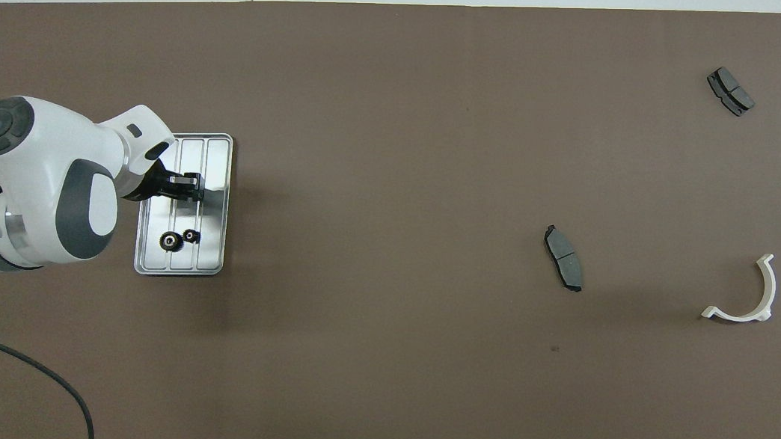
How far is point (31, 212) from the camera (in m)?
0.532
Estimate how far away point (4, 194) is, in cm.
52.7
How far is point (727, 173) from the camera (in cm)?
89.0
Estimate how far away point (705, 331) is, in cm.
85.4
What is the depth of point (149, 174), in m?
0.703
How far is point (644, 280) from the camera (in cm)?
86.2
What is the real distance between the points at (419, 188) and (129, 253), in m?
0.494
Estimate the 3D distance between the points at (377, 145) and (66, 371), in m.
0.620
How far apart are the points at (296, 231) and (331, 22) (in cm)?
38.1
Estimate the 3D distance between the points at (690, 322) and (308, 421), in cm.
64.7
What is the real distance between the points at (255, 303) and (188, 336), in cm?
11.6
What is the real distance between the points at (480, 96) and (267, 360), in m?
0.572
